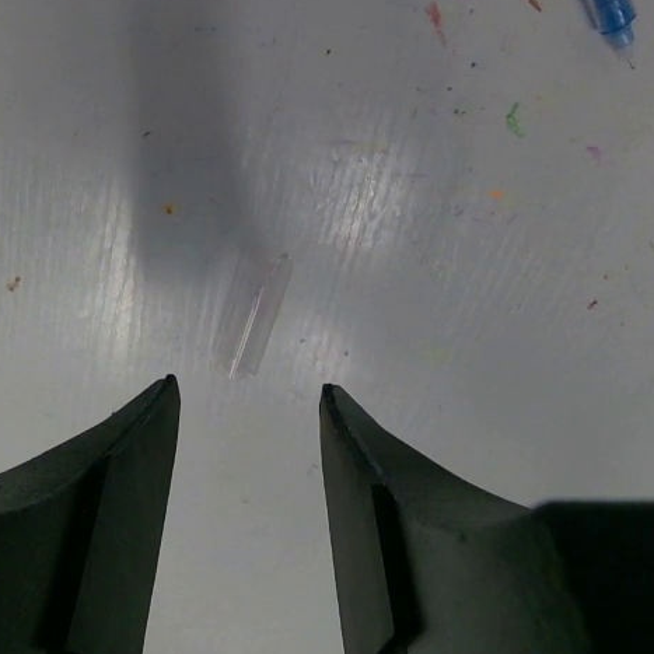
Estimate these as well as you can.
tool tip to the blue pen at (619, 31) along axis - 0.080 metres
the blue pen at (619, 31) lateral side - right
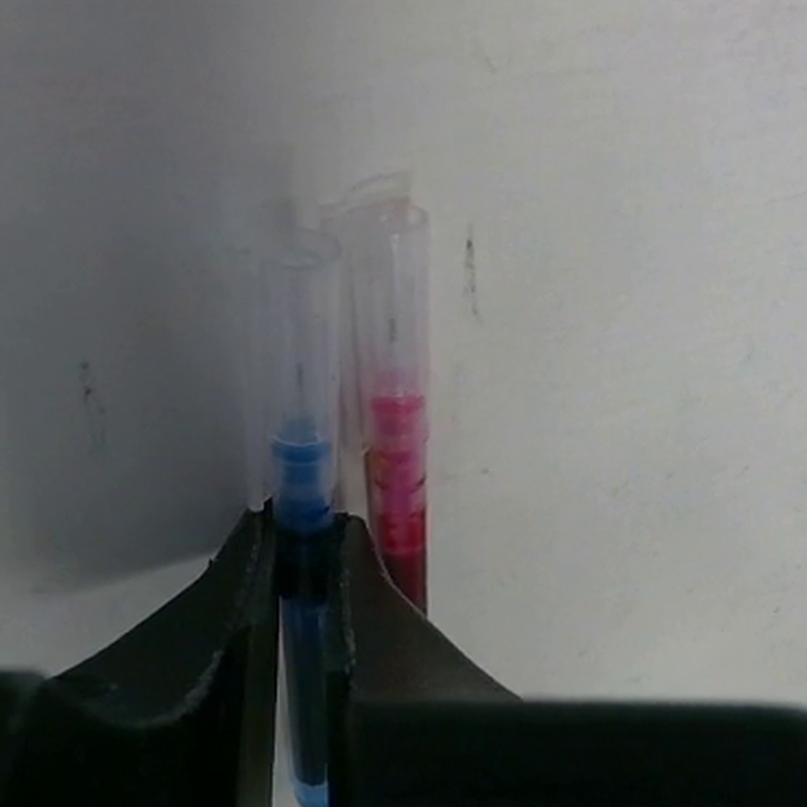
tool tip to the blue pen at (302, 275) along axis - 0.017 metres
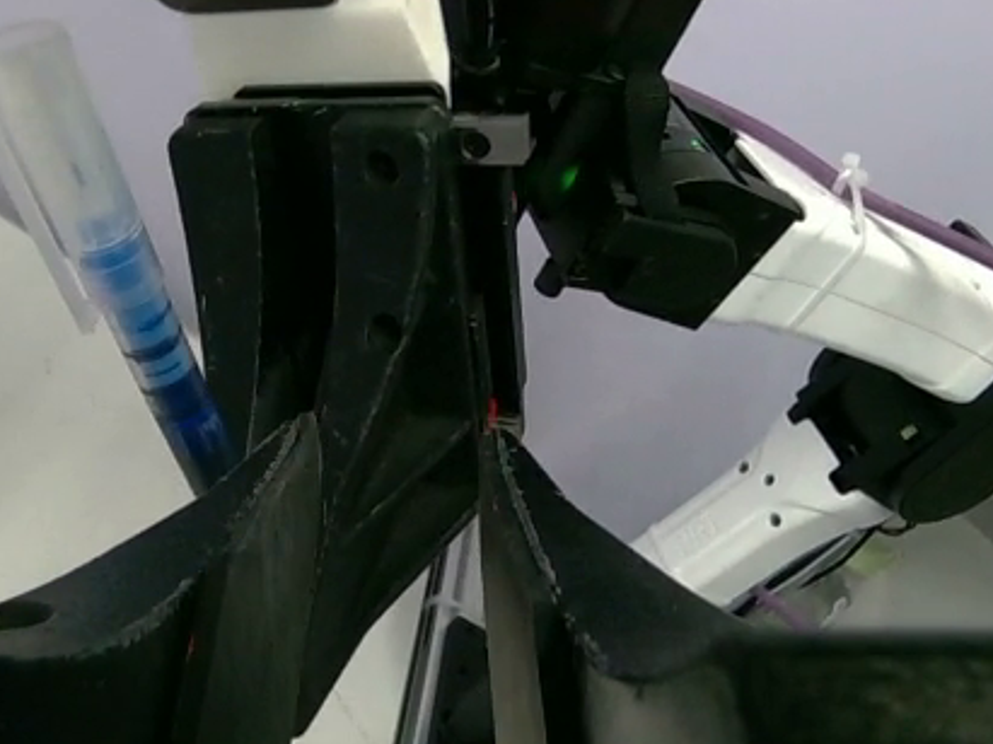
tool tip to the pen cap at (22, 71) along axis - 0.012 metres
